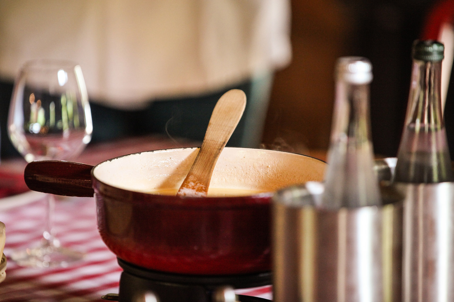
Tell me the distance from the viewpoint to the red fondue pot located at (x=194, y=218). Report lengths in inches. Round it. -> It's about 27 in away.
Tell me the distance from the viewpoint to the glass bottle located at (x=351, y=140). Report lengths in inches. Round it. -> It's about 25 in away.
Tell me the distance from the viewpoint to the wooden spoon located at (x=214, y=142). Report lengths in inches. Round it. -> It's about 33 in away.
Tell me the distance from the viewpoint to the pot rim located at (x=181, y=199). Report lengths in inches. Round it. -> It's about 27 in away.
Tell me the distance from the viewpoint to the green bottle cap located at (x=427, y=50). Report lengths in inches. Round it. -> It's about 27 in away.
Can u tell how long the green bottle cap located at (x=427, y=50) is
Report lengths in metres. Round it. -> Estimated 0.03 m.
